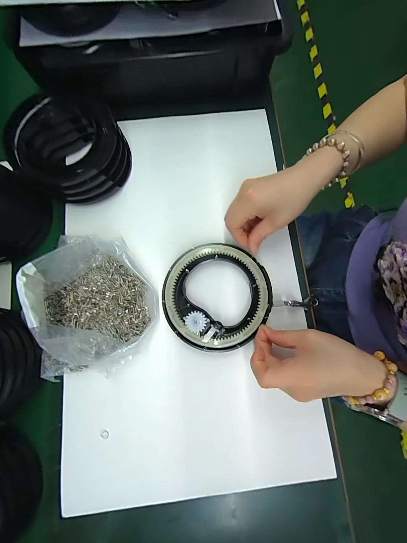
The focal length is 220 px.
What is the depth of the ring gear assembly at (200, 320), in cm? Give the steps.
Opposite edges: (161, 297), (272, 297)
True size ≈ 13.7 cm
Size in pixels = 272 − 161 = 111 px
Distance = focal length × true size / size in pixels = 220 × 13.7 / 111 = 27.2 cm
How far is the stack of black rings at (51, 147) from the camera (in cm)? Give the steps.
Opposite edges: (4, 149), (130, 149)
True size ≈ 16.4 cm
Size in pixels = 130 − 4 = 126 px
Distance = focal length × true size / size in pixels = 220 × 16.4 / 126 = 28.6 cm
